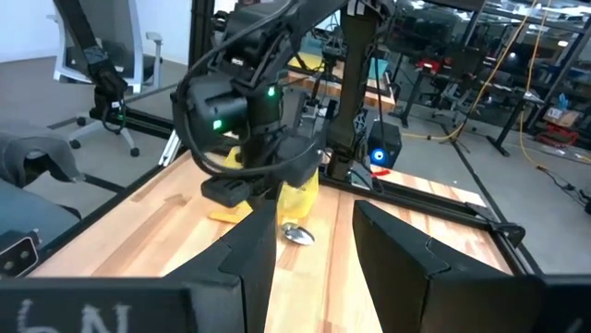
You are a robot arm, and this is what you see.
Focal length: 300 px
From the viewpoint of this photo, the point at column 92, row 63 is 682 millimetres away.
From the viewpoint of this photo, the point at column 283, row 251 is 495 millimetres away.
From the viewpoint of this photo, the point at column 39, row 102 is 2428 millimetres away.
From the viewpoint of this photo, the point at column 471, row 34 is 3786 millimetres away.
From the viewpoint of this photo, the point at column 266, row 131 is 370 millimetres away.
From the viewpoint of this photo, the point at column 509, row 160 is 3596 millimetres away.
